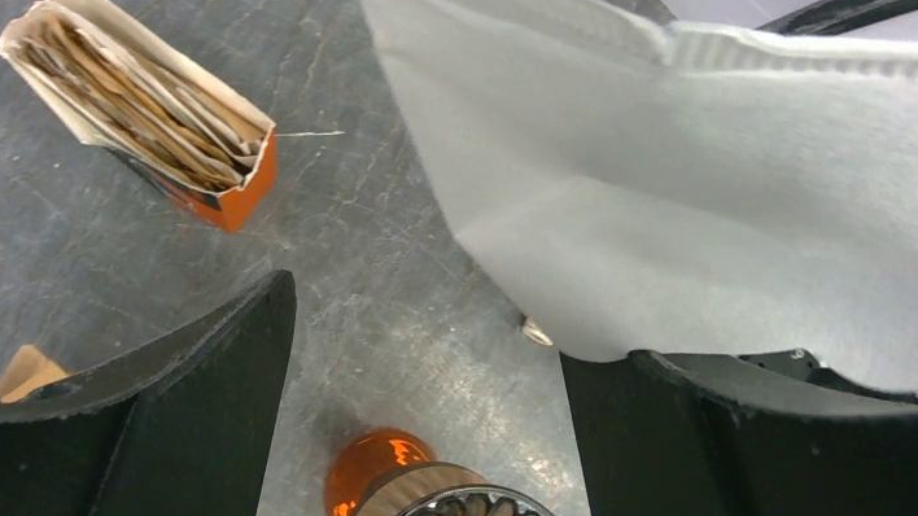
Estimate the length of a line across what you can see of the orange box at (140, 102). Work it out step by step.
Actual span: about 6.4 cm
Opposite edges: (107, 149), (178, 52)
Span in pixels = sqrt((178 - 107)^2 + (149 - 52)^2) = 120 px
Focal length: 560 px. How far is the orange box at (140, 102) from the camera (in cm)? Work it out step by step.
Distance = focal length * actual span / span in pixels = 560 * 6.4 / 120 = 29.9 cm
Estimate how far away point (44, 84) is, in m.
0.28
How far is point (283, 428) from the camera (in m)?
0.40
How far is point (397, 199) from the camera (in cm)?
45.7
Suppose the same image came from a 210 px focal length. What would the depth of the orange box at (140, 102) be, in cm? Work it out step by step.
Distance = focal length * actual span / span in pixels = 210 * 6.4 / 120 = 11.2 cm
